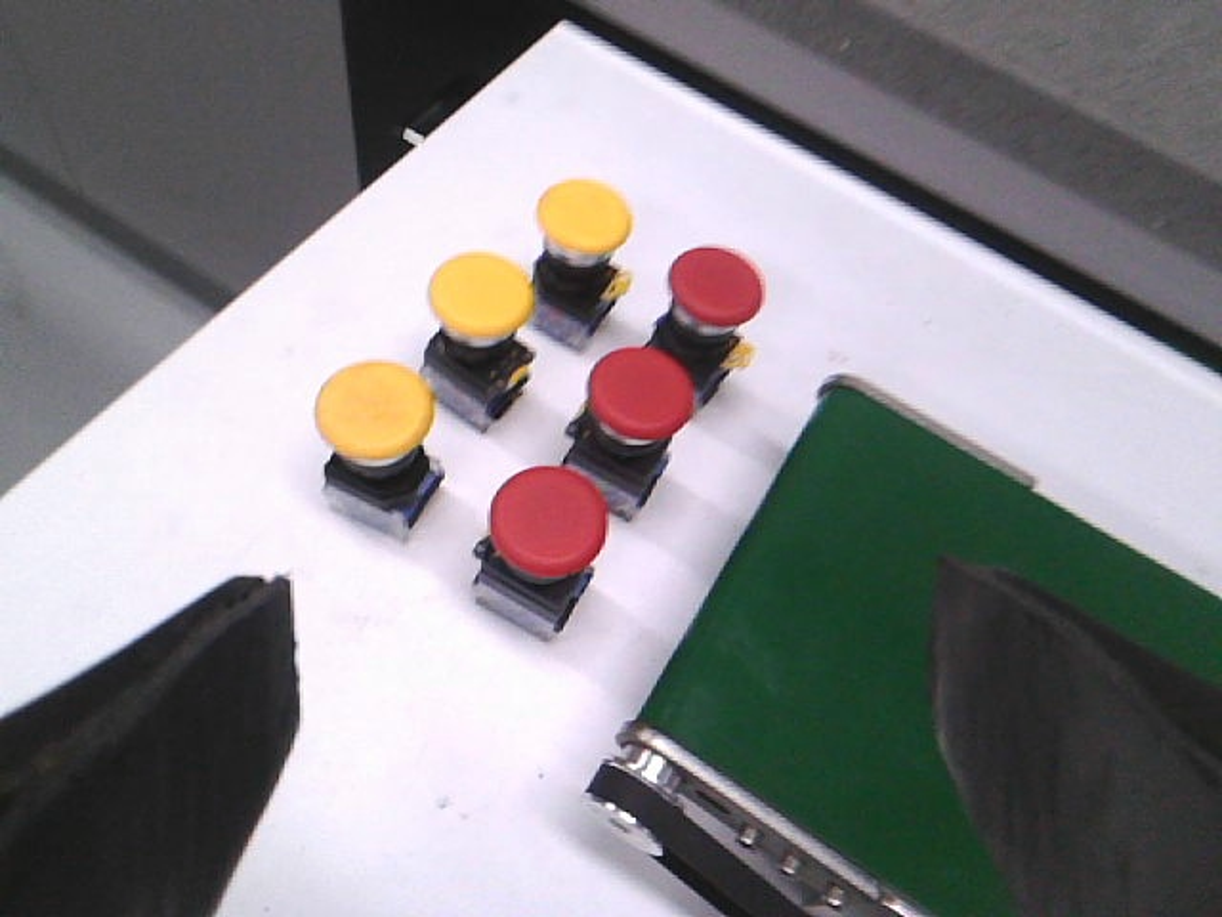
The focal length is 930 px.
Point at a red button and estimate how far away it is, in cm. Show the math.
Position in the image: (548, 514)
Edge pixels: (489, 522), (606, 522)
Size in the image = 606 - 489 = 117 px
Real size: about 3.7 cm
Depth = focal length * real size / size in the image = 930 * 3.7 / 117 = 29.4 cm
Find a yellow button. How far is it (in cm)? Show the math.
Position in the image: (375, 405)
Edge pixels: (316, 411), (434, 411)
Size in the image = 434 - 316 = 118 px
Real size: about 3.8 cm
Depth = focal length * real size / size in the image = 930 * 3.8 / 118 = 29.9 cm
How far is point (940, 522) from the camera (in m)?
0.33
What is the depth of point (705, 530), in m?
0.39
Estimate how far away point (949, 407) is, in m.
0.43
